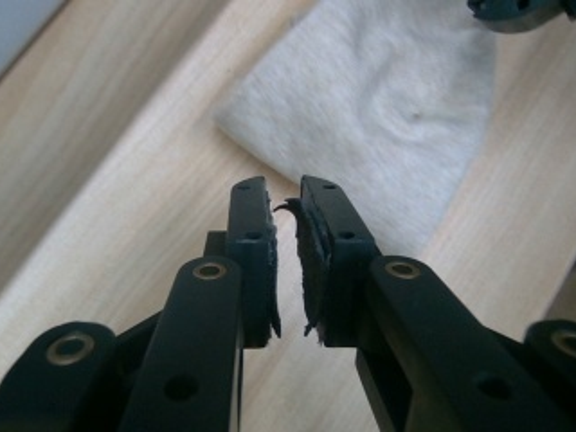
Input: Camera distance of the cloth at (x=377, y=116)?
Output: 13.3 cm
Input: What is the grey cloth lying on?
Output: A light wooden surface
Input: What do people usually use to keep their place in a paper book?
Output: A bookmark
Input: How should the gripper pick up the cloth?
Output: Pinch a loose edge or fold of the cloth gently and lift it slowly.
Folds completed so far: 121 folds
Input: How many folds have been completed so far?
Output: 121 folds
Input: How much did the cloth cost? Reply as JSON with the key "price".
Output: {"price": "can't tell from the photo"}
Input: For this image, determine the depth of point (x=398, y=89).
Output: 14.1 cm
